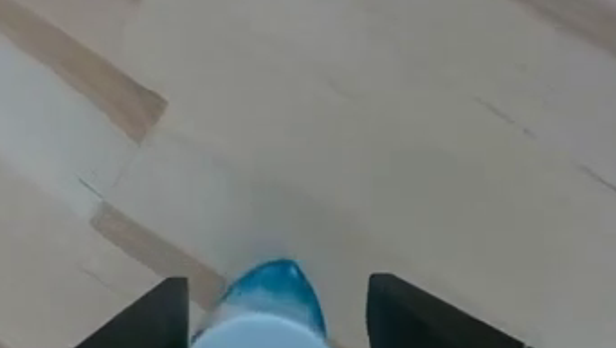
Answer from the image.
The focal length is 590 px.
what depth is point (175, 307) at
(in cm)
9 cm

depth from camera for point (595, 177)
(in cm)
17 cm

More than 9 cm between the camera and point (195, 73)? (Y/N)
Y

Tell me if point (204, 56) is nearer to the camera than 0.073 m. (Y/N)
N

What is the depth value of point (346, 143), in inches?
7 in

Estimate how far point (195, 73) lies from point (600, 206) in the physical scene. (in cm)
12 cm

